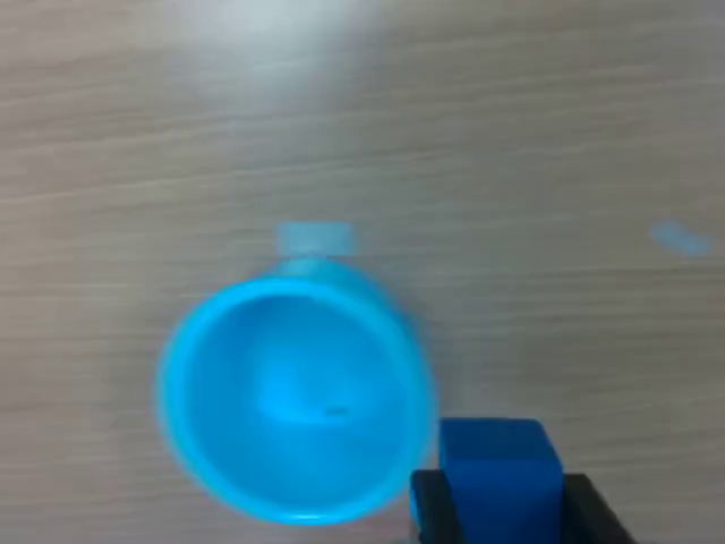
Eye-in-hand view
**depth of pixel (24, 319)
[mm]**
337 mm or so.

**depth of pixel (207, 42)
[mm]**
298 mm or so.

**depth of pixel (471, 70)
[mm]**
292 mm or so.

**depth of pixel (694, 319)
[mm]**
311 mm or so.

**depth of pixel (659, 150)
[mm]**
295 mm or so.

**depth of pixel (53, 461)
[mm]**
355 mm or so.

